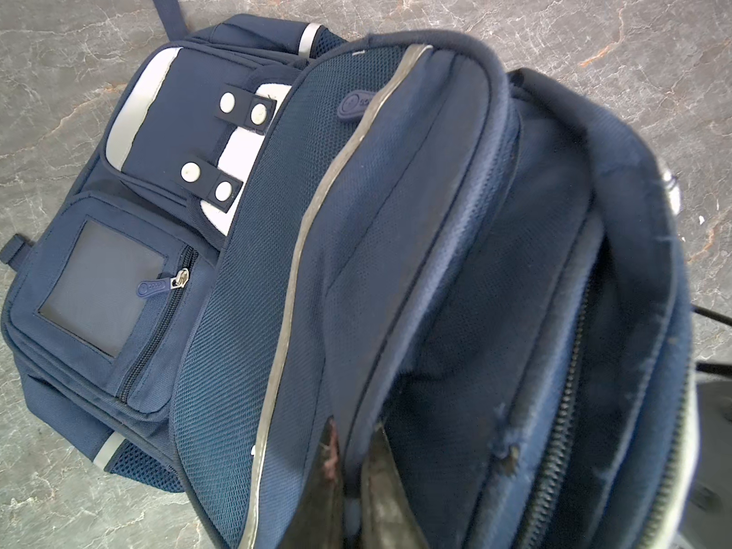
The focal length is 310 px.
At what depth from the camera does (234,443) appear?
0.469 feet

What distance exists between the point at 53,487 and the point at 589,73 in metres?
0.73

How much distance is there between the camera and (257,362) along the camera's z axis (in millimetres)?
148

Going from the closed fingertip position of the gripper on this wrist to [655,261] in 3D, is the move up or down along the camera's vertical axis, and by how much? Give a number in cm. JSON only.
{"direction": "up", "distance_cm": 5.0}

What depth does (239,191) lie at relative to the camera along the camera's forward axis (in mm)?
219

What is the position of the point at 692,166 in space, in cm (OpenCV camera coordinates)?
(43.0, -13.3, 41.7)

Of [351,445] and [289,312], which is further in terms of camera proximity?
[289,312]

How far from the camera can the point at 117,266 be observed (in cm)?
24.9

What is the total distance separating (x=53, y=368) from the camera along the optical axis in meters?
0.24

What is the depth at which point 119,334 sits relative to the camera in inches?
9.63

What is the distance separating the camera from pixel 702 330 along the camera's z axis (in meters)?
0.40

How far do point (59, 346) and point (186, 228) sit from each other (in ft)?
0.45

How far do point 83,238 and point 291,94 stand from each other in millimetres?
228

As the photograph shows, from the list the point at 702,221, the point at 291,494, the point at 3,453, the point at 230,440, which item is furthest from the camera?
the point at 702,221

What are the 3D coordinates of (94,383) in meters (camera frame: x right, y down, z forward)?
(-0.218, 0.081, 0.240)

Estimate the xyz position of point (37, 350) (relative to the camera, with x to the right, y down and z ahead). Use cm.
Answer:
(-26.9, 5.8, 24.2)

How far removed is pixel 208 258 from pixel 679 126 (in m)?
0.60

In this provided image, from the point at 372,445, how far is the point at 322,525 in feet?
0.07

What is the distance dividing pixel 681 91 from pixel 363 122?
556 mm

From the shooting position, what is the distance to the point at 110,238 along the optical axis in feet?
0.82

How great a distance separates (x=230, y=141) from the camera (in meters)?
0.23

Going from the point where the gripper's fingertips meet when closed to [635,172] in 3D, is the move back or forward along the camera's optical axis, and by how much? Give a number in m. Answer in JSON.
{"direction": "back", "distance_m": 0.022}

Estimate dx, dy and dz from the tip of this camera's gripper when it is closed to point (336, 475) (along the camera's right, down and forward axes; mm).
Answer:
(-3, -1, -19)

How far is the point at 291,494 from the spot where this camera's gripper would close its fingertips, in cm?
4.4

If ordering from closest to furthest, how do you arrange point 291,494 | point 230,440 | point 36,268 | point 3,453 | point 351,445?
point 351,445
point 291,494
point 230,440
point 36,268
point 3,453

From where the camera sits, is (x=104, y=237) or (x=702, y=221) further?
(x=702, y=221)

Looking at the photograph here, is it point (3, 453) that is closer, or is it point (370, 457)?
point (370, 457)
